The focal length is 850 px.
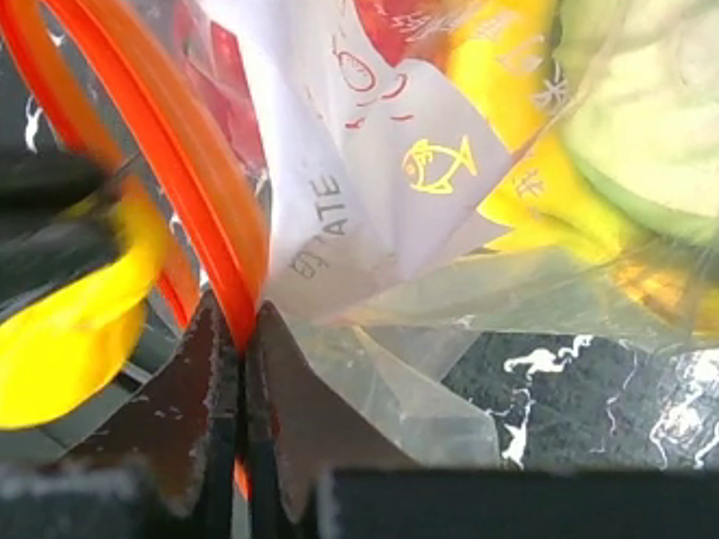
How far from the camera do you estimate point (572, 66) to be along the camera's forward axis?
223 millimetres

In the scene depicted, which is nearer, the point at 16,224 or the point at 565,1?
the point at 16,224

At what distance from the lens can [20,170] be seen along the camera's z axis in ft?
0.486

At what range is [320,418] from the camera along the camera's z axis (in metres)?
0.093

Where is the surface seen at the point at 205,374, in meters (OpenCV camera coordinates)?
(-0.019, 0.013, 0.105)

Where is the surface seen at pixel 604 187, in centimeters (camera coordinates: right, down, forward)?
(6.2, -2.1, 22.7)

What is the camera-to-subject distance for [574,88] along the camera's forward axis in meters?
0.223

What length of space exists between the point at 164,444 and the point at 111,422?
11 millimetres

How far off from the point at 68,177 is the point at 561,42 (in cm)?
13.5

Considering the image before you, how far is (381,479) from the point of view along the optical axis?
0.116 ft

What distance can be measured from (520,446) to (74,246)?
0.814 ft

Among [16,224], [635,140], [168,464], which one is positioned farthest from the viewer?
[635,140]

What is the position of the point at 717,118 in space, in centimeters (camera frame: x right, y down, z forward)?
(8.5, -3.6, 21.1)

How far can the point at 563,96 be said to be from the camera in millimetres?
225

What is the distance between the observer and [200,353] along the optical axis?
0.371 feet

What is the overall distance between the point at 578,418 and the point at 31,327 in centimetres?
23.4

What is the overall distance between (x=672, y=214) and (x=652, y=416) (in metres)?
0.130

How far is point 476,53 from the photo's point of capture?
9.16 inches

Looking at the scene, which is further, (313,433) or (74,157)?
(74,157)

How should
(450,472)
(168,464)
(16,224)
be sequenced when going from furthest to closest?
(16,224) > (168,464) > (450,472)

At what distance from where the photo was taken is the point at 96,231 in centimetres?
15.3
